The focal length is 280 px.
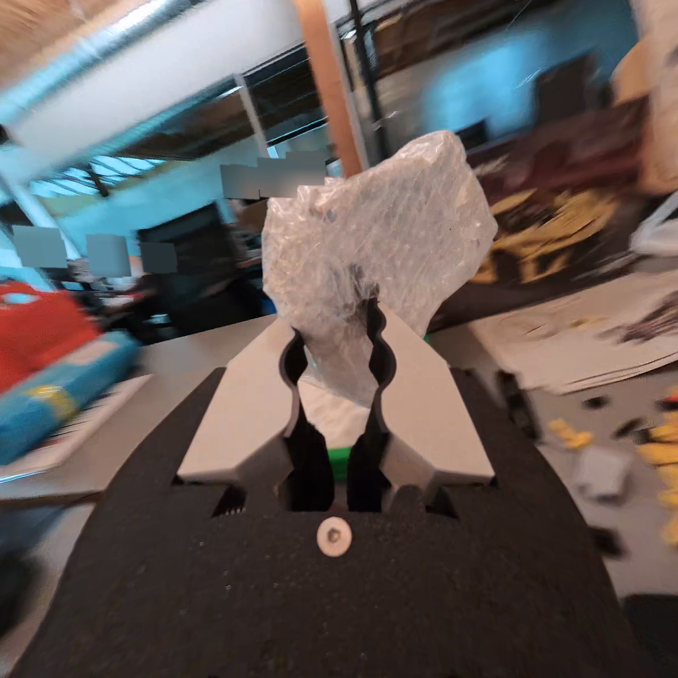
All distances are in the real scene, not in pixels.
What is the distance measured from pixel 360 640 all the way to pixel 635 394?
0.395 metres

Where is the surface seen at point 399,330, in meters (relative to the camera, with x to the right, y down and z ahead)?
(0.024, -0.003, 0.112)

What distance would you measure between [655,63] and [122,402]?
1.172 meters

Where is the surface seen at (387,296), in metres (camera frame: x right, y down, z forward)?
(0.023, -0.021, 0.138)

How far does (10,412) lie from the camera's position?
55.9 cm

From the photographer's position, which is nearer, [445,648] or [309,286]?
[445,648]

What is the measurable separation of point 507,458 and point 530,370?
362 mm

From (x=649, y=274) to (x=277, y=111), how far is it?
445.7 centimetres

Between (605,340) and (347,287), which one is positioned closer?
(347,287)

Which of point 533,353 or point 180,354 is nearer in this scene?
point 533,353

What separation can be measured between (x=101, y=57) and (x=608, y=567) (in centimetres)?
437.8

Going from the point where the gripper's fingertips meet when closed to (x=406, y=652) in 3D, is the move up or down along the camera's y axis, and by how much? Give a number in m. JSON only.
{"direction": "down", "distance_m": 0.057}

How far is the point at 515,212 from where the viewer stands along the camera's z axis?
0.438 meters

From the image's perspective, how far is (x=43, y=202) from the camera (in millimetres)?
4366

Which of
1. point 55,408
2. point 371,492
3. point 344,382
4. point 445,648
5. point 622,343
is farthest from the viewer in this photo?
point 55,408

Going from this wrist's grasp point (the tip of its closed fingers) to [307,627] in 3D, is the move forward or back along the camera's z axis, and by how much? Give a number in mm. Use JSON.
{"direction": "back", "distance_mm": 112}

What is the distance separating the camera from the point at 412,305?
0.149m

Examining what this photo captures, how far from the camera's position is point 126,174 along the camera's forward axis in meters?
4.103

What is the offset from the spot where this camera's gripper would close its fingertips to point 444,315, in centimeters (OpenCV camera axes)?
(18.5, -2.8, 34.8)

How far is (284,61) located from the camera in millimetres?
3109

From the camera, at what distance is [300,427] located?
0.272 feet

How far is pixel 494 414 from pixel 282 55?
13.829 ft

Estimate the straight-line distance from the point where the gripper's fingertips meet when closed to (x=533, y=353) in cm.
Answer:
35.9

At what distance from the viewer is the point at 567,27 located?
3047 millimetres

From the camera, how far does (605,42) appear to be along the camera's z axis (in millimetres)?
3052

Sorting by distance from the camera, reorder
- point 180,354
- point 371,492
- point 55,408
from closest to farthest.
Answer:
1. point 371,492
2. point 55,408
3. point 180,354

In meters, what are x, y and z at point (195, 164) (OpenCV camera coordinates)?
(-1.992, -2.429, 3.956)
